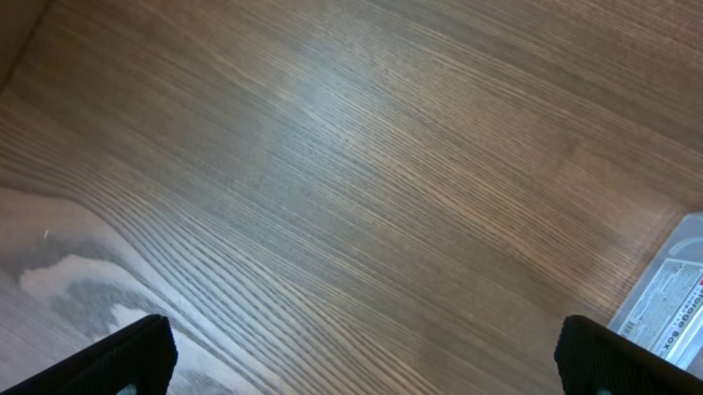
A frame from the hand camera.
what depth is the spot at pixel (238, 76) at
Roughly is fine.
Estimated at 36 centimetres.
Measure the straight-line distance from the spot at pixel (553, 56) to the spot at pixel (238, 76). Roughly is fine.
That's roughly 26 centimetres.
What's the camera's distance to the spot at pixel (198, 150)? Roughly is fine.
The depth is 36 centimetres.
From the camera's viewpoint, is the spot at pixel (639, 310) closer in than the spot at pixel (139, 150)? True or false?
True.
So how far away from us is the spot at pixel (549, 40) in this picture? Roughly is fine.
Looks like 31 centimetres.
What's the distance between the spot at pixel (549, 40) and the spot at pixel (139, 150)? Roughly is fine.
Approximately 36 centimetres.
